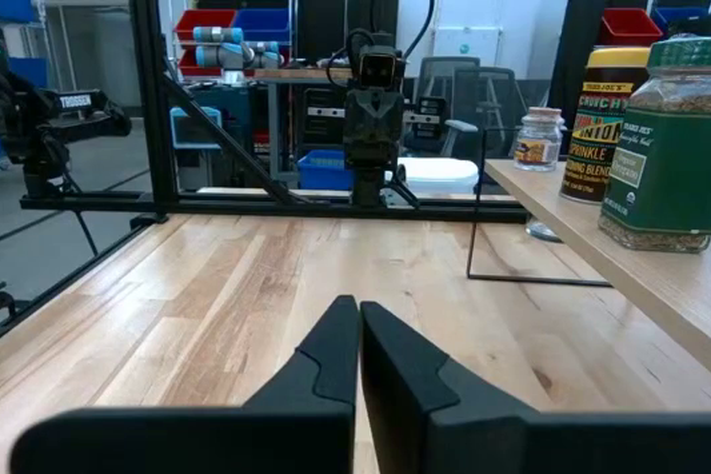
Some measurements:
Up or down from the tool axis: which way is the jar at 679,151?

Up.

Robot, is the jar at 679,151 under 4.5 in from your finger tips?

No.

